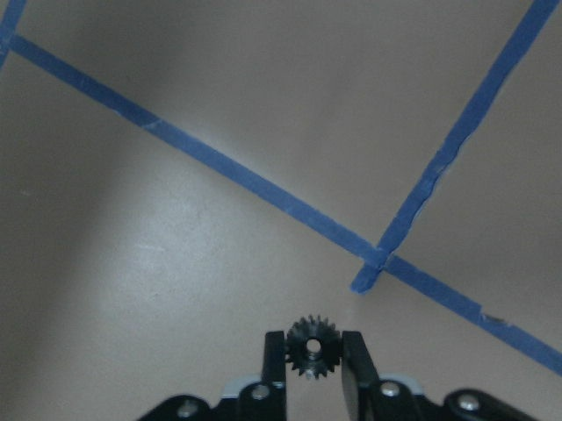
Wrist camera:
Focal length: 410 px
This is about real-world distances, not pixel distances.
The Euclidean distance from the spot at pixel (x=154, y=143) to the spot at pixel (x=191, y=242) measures 2.3 inches.
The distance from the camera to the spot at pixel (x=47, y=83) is 9.0 inches.
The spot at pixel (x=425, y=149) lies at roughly 7.8 inches from the camera.
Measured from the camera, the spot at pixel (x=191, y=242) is 8.8 inches away.
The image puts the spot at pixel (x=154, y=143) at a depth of 8.7 inches.
